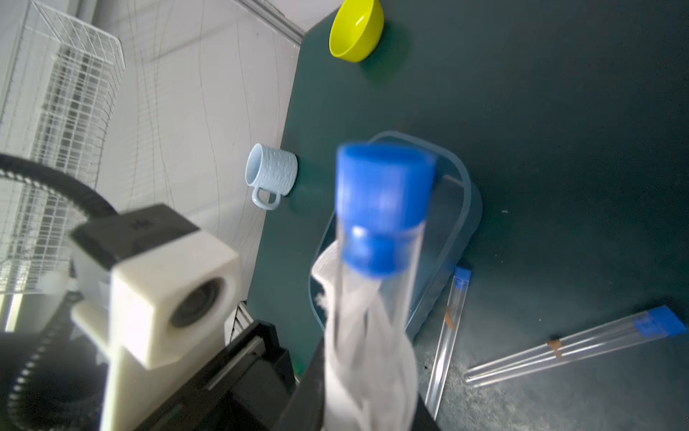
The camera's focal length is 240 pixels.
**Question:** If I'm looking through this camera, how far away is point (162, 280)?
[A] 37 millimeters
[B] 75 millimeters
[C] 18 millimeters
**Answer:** [B] 75 millimeters

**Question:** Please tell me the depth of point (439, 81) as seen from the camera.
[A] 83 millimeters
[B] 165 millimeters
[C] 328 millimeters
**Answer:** [C] 328 millimeters

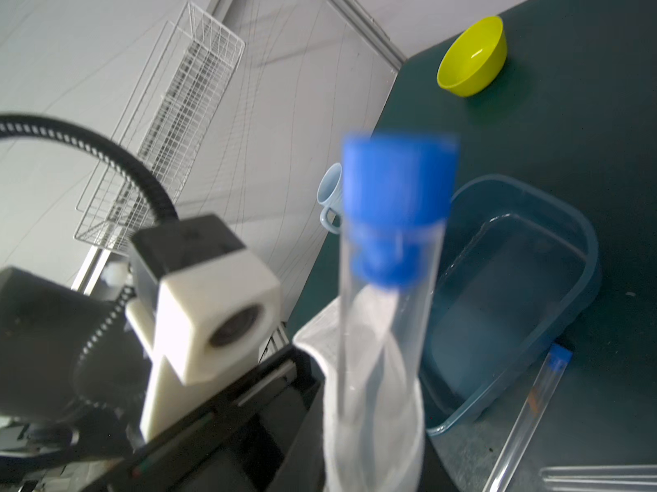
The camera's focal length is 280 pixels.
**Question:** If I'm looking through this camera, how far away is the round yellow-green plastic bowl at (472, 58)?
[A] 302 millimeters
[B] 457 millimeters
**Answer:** [B] 457 millimeters

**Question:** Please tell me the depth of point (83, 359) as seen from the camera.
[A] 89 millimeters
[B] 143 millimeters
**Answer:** [B] 143 millimeters

